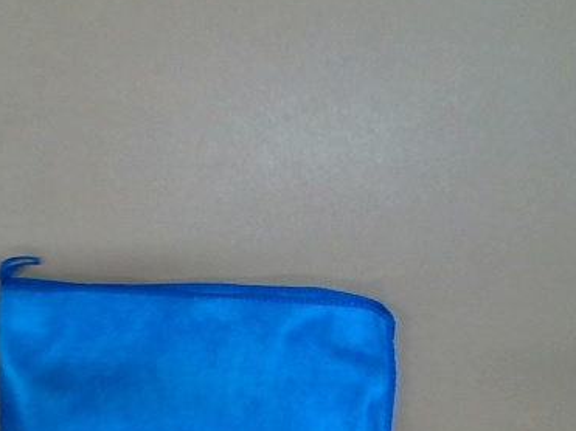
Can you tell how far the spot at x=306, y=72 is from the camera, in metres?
About 0.438 m
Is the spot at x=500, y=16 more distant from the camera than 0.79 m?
No
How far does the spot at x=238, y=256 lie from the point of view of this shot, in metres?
About 0.437 m
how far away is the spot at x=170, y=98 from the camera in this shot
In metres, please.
About 0.427 m
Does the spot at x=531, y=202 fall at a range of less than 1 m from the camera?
Yes
